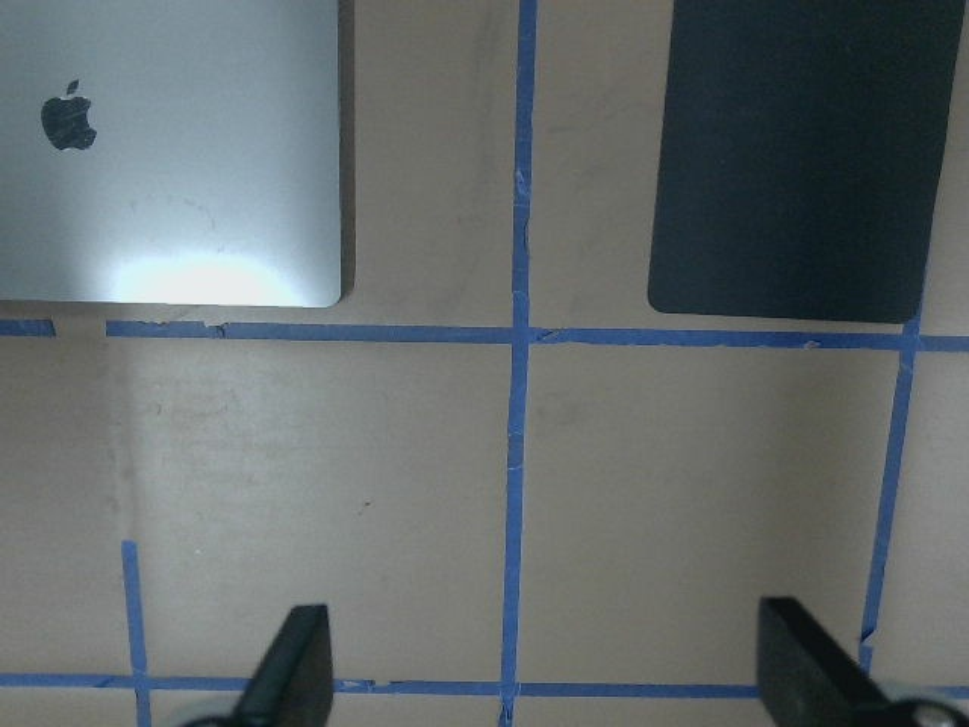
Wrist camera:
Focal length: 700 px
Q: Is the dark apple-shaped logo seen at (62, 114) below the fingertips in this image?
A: No.
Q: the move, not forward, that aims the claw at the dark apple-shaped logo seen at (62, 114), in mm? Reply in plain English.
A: In its own frame, the gripper should go toward the dark apple-shaped logo seen at (62, 114) by 252mm to the left and 171mm up.
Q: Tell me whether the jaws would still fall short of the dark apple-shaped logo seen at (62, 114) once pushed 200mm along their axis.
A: yes
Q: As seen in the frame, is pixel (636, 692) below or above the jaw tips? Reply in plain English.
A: Pixel (636, 692) appears below the jaw tips in the frame.
